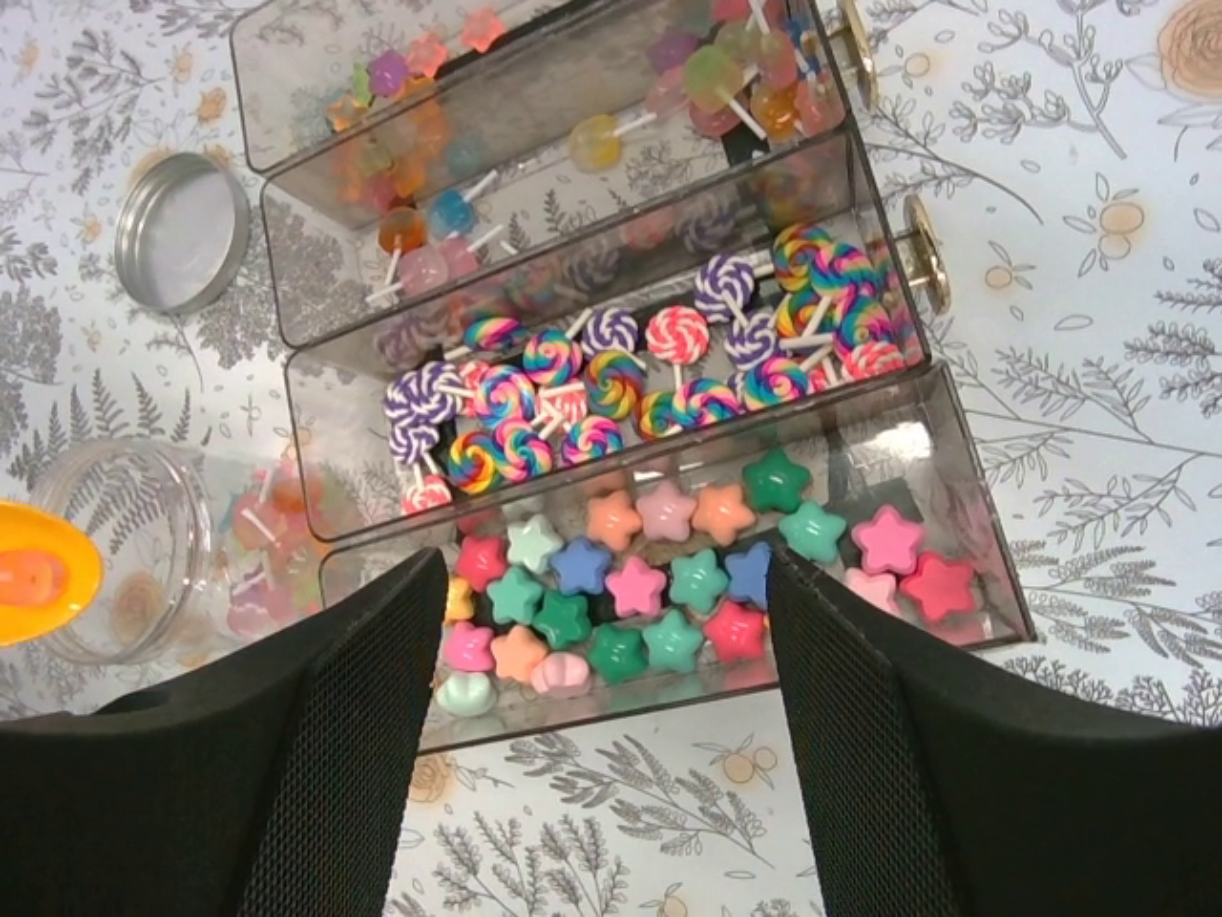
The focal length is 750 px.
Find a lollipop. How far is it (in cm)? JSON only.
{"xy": [587, 434], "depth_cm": 30.3}
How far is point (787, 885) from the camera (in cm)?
27.1
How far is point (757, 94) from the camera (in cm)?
29.2
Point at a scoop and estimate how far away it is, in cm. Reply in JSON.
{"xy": [48, 558], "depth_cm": 26.5}
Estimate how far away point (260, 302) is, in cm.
38.6
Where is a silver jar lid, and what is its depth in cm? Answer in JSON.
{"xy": [184, 220], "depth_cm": 40.9}
